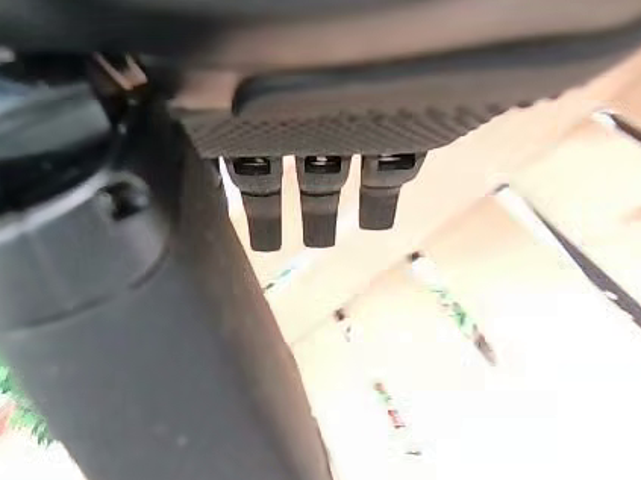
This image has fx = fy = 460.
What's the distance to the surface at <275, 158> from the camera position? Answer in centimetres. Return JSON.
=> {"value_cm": 10.9}
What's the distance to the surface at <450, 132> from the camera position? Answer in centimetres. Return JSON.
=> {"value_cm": 8.7}
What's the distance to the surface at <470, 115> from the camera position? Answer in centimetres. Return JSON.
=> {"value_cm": 7.9}
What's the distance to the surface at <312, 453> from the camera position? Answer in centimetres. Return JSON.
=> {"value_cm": 7.1}
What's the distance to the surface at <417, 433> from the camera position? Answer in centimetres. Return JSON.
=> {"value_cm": 25.6}
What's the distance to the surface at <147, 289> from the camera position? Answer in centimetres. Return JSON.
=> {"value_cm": 4.7}
